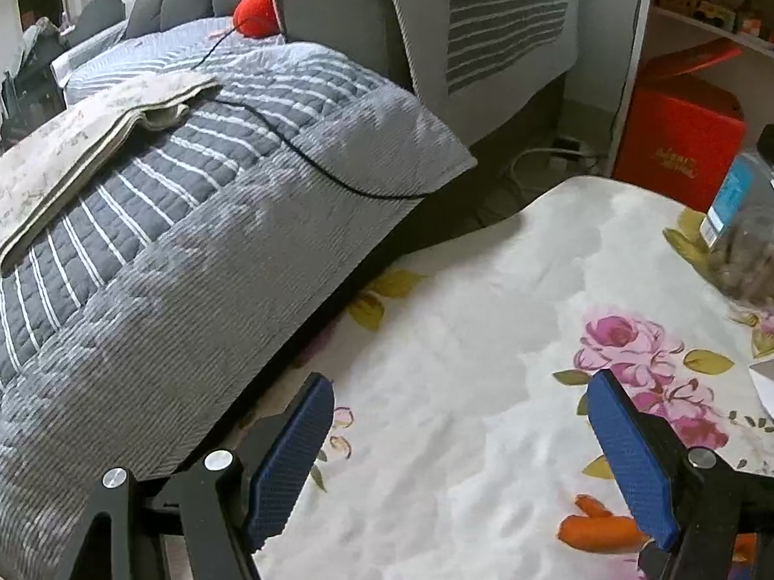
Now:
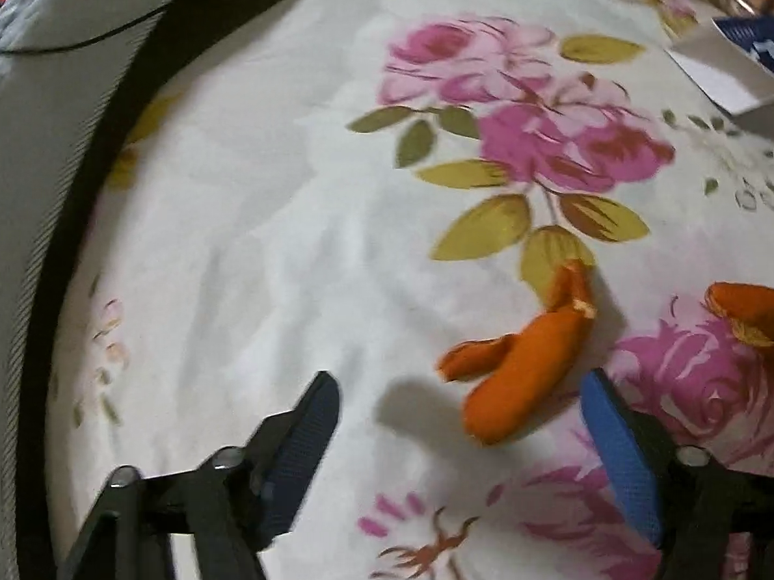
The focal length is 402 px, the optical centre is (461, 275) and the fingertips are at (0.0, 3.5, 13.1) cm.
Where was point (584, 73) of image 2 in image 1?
[693, 378]
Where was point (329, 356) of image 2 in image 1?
[512, 506]
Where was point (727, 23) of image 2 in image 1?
out of view
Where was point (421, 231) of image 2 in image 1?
[580, 456]
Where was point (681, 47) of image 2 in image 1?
[757, 365]
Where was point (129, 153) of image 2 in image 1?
[373, 299]
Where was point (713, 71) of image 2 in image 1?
[772, 385]
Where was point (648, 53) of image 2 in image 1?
[735, 368]
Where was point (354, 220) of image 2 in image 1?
[545, 438]
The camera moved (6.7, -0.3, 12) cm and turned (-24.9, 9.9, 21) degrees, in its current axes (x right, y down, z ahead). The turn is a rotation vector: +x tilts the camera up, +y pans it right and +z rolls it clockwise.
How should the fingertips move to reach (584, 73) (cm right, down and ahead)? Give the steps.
Match in image 1: (693, 378)
Lens distortion: too large to triangulate
Depth ≈ 17.7 cm
Right of the camera ≈ 6.2 cm
Down from the camera ≈ -10.2 cm
Offset = (right, down, depth) - fingertips = (6.2, -10.2, 17.7) - (0.0, 3.5, 13.1) = (6.2, -13.7, 4.6) cm
Would the fingertips close on that exact spot? no
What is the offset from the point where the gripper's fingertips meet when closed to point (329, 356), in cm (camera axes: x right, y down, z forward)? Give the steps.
Match in image 1: (512, 506)
Lens distortion: too large to triangulate
Depth ≈ 13.7 cm
Right of the camera ≈ -4.8 cm
Down from the camera ≈ 2.9 cm
Offset = (right, down, depth) - fingertips = (-4.8, 2.9, 13.7) - (0.0, 3.5, 13.1) = (-4.8, -0.6, 0.6) cm
Would the fingertips close on that exact spot? maybe
